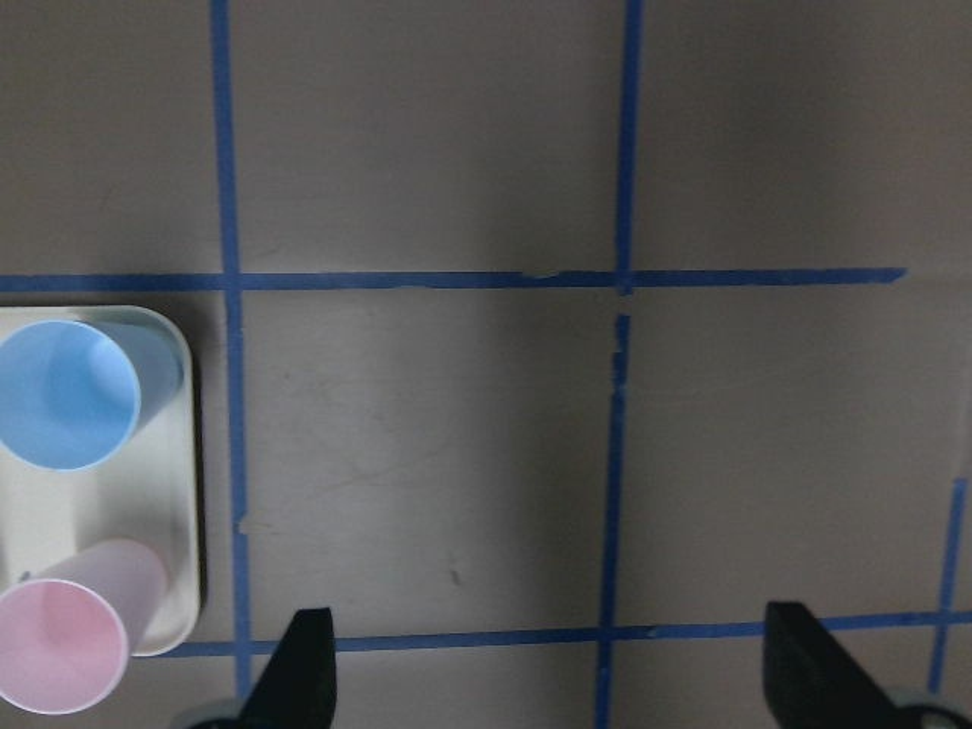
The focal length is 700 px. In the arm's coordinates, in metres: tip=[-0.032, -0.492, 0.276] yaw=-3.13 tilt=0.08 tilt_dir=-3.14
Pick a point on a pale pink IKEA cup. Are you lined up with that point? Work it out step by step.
Pale pink IKEA cup: at (72, 621)
Spot straight below the gripper: (475, 405)
Error right in the picture ≈ -0.249 m
Error up in the picture ≈ -0.123 m
Picture right, in the arm's axes = (cos(yaw), sin(yaw)) = (cos(-3.13), sin(-3.13)) = (-1.000, -0.012)
Picture up, in the arm's axes = (-sin(yaw), cos(yaw)) = (0.012, -1.000)
Move = error right * picture right + error up * picture up = -0.249 * (-1.000, -0.012) + (-0.123) * (0.012, -1.000) = (0.248, 0.126) m
New position = tip + move = (-0.032, -0.492) + (0.248, 0.126) = (0.216, -0.366) m
Distance to move = sqrt(0.248^2 + 0.126^2) = 0.278 m
Lined up (within 0.02 m)? 0.278 >= 0.02, so no
